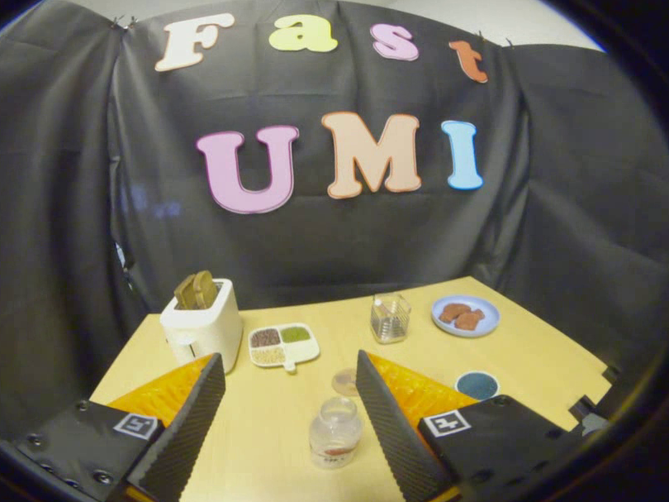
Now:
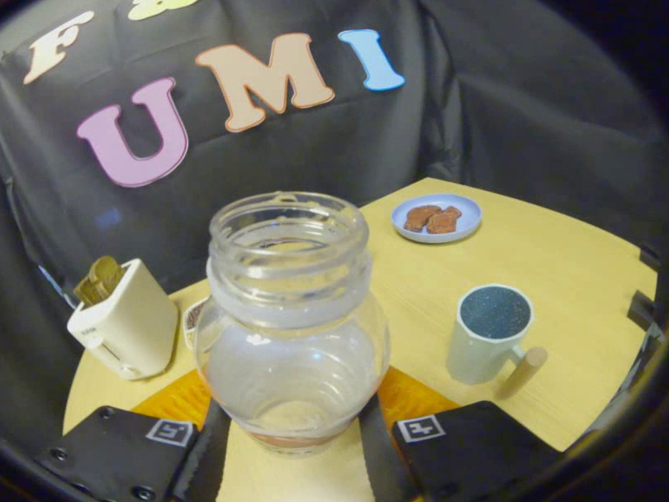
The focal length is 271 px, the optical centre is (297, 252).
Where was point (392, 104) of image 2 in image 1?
[465, 203]
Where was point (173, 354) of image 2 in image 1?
[234, 364]
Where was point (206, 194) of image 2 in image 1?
[289, 240]
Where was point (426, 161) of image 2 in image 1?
[474, 261]
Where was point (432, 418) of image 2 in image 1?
on the gripper
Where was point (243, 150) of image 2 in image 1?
[333, 213]
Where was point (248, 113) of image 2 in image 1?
[348, 184]
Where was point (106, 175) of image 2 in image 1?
[211, 192]
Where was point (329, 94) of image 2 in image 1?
[417, 183]
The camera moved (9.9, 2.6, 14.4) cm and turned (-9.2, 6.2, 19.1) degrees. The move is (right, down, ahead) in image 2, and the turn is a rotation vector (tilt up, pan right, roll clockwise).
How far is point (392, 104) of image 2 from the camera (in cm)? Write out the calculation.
Same point in image 1: (465, 203)
Lens distortion: too large to triangulate
Depth by eye ≈ 74.0 cm
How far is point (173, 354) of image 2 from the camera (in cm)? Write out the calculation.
Same point in image 1: (234, 364)
Lens distortion: too large to triangulate
Depth by eye ≈ 41.4 cm
